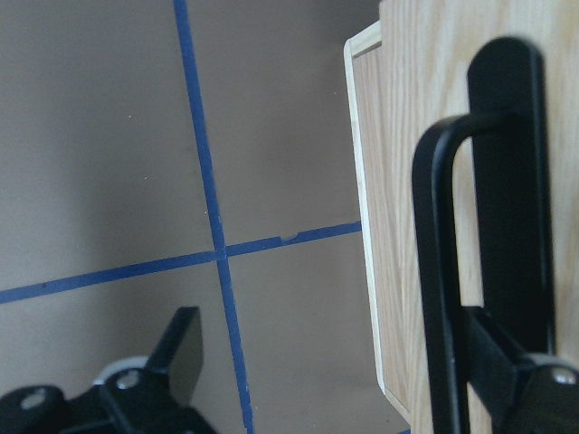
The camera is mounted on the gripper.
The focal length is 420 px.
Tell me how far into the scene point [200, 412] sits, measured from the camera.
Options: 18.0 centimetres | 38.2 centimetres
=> 38.2 centimetres
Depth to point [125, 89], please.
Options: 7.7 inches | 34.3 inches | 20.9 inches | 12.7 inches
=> 12.7 inches
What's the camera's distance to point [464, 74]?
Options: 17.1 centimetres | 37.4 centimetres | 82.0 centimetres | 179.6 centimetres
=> 17.1 centimetres
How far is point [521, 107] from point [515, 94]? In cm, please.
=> 0.5 centimetres
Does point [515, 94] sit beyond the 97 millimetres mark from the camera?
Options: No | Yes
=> Yes
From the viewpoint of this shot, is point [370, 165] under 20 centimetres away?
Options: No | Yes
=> No
